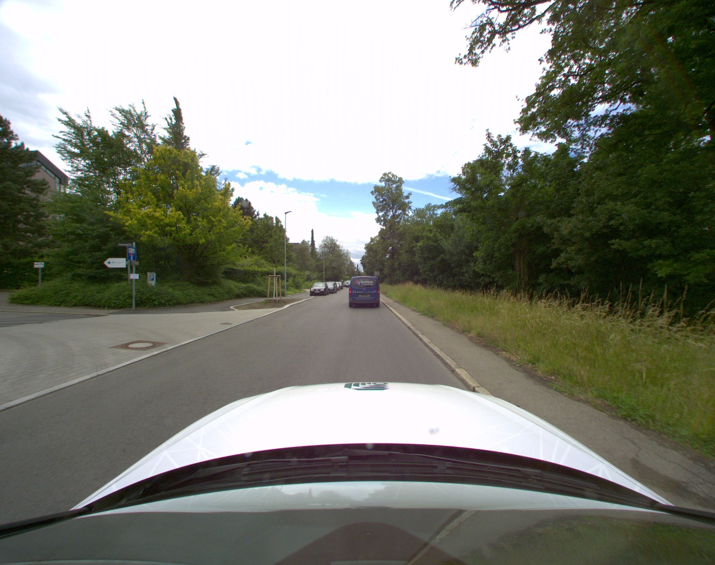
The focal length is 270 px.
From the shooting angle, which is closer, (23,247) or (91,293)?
(91,293)

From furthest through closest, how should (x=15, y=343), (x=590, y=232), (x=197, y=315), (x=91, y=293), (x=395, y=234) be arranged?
(x=395, y=234)
(x=91, y=293)
(x=197, y=315)
(x=590, y=232)
(x=15, y=343)

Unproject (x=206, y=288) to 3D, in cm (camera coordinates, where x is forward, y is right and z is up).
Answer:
(1847, -1076, -51)

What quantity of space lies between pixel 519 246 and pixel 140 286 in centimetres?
2002

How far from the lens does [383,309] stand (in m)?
15.0

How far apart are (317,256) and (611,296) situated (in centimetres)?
6775

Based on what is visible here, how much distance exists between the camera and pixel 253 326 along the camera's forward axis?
9358mm

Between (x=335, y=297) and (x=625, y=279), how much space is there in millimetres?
19737

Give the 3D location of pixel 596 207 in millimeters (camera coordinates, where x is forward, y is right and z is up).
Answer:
(9922, 8680, 2703)

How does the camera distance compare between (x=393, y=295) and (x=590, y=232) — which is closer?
(x=590, y=232)

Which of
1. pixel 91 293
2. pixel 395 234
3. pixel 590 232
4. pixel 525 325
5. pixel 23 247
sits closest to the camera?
pixel 525 325

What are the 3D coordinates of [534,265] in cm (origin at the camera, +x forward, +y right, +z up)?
(1689, 1084, 95)

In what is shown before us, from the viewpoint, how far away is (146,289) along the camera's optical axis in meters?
12.9

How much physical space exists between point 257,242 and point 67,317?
36414 mm

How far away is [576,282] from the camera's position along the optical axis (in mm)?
11578

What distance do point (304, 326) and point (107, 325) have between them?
599 centimetres

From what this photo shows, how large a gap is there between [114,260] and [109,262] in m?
0.28

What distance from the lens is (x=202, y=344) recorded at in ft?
21.9

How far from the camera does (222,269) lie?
62.2 feet

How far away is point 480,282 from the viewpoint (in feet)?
77.3

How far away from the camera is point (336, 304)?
1819cm

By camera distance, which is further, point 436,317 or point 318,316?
point 318,316

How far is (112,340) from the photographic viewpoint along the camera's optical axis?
646 centimetres
